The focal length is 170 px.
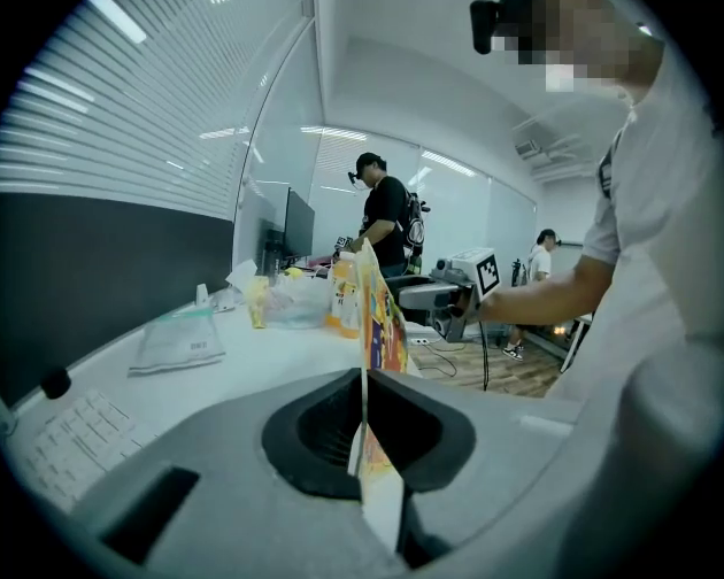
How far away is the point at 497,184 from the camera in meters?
2.048

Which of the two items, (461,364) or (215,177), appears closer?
(215,177)

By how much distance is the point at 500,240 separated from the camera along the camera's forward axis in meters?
2.258

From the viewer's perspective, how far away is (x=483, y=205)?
2.090m

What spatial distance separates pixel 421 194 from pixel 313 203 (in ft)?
4.333

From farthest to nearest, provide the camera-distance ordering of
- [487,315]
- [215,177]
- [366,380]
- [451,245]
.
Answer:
1. [451,245]
2. [215,177]
3. [487,315]
4. [366,380]

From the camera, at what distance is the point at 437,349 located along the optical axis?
2009 millimetres

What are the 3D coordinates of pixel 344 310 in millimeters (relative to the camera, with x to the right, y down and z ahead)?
(-44, 53, 422)

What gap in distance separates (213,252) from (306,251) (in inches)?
33.92

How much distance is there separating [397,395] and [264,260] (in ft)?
2.238

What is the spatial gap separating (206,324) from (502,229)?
3.376m

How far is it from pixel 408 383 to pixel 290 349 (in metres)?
0.304

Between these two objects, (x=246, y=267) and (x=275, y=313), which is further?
(x=246, y=267)

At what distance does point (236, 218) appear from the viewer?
568mm

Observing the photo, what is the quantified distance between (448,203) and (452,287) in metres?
2.346

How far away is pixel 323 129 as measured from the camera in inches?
62.24

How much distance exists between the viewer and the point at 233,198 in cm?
52.3

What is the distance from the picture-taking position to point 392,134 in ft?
5.512

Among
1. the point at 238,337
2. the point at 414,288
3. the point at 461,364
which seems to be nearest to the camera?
the point at 414,288

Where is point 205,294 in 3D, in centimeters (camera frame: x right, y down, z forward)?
(-47.5, 1.8, 42.0)

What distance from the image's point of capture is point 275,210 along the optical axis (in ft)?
3.309

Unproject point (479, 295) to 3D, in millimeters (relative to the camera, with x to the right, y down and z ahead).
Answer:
(181, 10, 236)

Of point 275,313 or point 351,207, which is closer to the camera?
point 275,313
